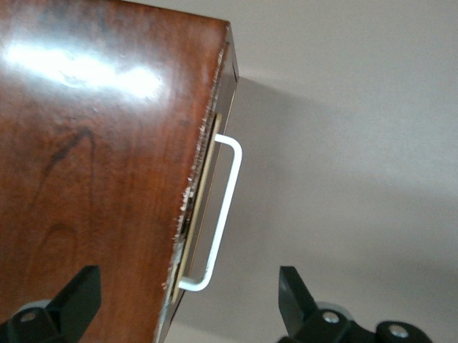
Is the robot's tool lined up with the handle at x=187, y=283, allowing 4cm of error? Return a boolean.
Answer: false
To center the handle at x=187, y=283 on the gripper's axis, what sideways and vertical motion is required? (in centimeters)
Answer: left: 1.3cm and down: 7.7cm
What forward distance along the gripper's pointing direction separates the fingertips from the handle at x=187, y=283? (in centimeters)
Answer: 15.7cm
